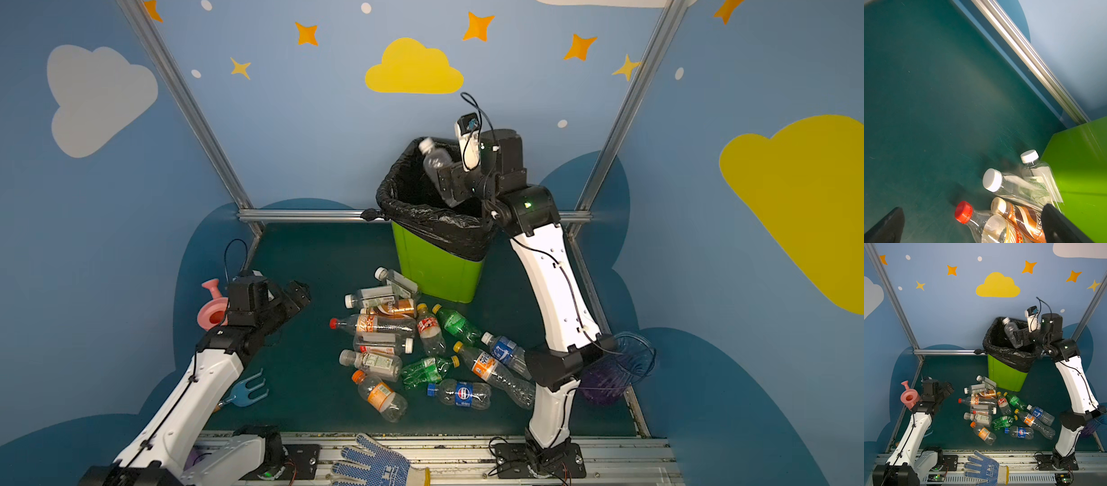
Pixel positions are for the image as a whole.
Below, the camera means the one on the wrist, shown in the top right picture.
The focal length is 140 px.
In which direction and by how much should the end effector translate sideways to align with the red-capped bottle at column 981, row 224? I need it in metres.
Right 0.021 metres
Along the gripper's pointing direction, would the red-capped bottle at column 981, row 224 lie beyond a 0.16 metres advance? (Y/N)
N
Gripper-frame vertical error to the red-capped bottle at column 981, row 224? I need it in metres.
Down 0.144 metres
